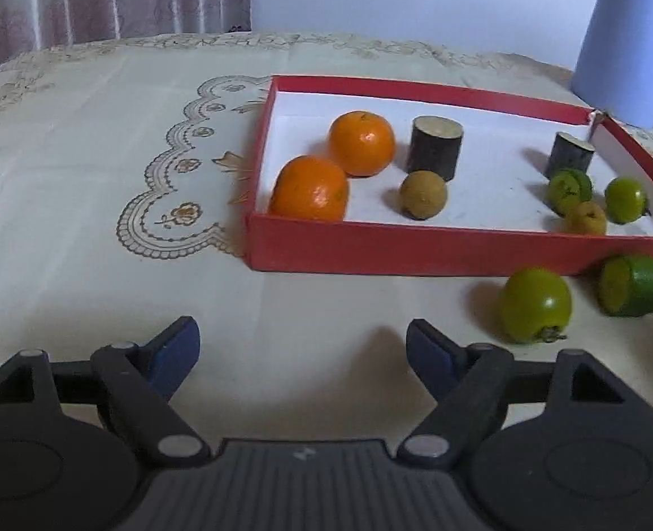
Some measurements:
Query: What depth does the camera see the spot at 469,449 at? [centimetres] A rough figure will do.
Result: 7 centimetres.
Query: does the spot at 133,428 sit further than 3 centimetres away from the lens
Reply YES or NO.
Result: YES.
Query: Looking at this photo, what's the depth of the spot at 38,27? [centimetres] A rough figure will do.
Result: 58 centimetres.
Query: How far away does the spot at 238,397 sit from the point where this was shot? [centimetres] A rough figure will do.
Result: 15 centimetres.
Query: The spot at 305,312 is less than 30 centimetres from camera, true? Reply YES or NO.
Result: YES.
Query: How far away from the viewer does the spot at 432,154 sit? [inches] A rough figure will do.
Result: 10 inches.
